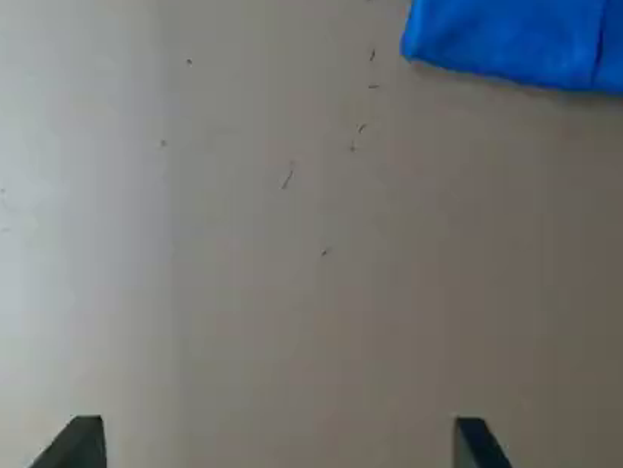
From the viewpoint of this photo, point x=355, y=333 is 43 centimetres away.
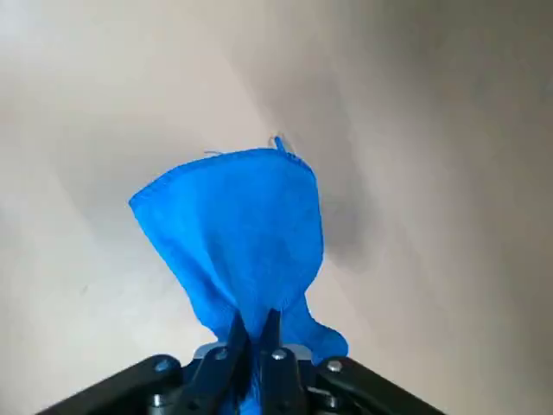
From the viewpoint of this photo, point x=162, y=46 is 26 centimetres away.
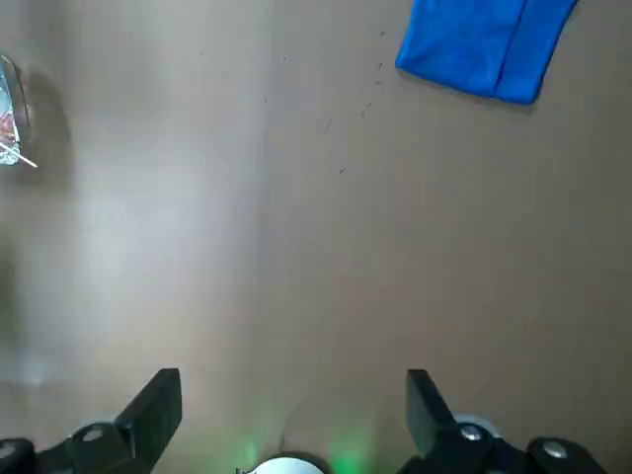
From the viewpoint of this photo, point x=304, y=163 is 50 centimetres away.
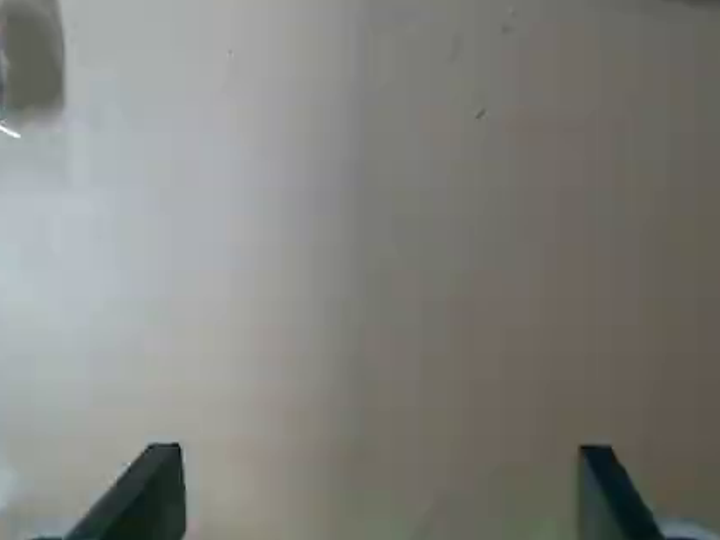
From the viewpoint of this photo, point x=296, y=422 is 67 centimetres away.
